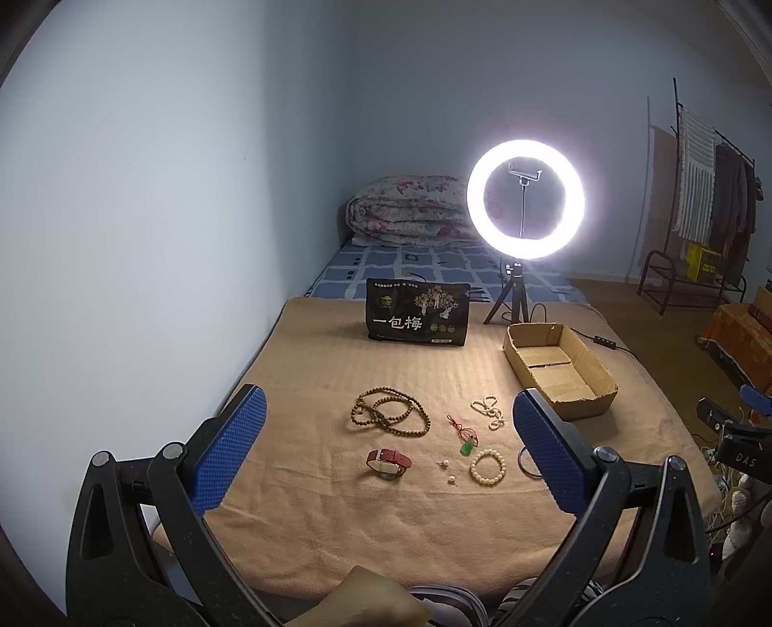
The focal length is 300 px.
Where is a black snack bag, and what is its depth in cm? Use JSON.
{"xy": [418, 313], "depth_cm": 66.9}
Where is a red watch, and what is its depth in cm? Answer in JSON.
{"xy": [389, 462], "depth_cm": 36.5}
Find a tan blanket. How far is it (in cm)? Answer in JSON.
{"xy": [338, 367], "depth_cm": 61.0}
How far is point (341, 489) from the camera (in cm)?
36.3
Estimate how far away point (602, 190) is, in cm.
155.9
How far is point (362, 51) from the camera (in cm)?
127.3
